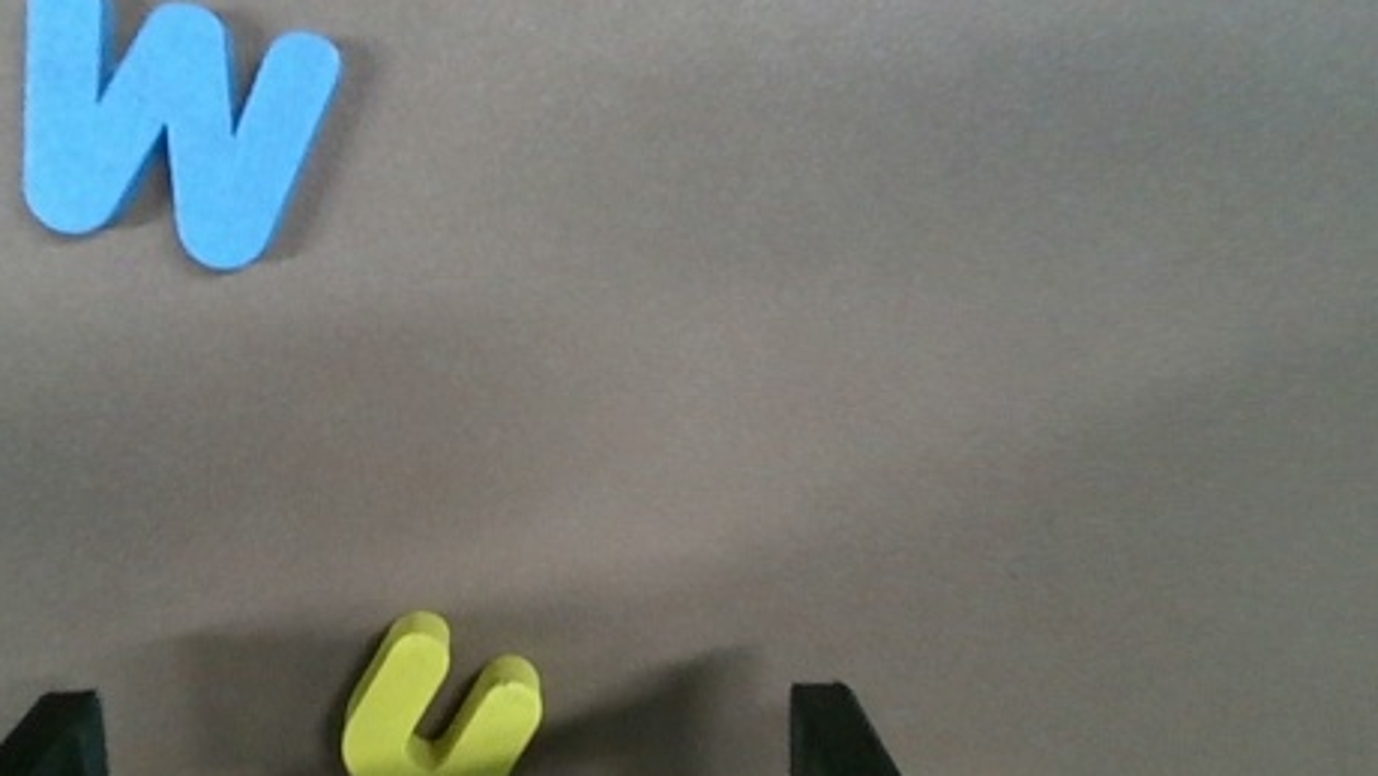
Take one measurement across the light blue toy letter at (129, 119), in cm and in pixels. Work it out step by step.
Real span ≈ 3.5 cm
Edge pixels: (29, 94), (302, 163)
Apparent span = sqrt((302 - 29)^2 + (163 - 94)^2) = 282 px
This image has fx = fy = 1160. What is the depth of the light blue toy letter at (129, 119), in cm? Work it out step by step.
Distance from the camera = focal length * real span / apparent span = 1160 * 3.5 / 282 = 14.4 cm
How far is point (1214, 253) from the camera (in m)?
0.16
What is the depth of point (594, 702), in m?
0.17
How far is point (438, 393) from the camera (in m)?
0.16
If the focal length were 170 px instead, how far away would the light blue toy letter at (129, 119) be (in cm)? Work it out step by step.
Distance from the camera = focal length * real span / apparent span = 170 * 3.5 / 282 = 2.1 cm
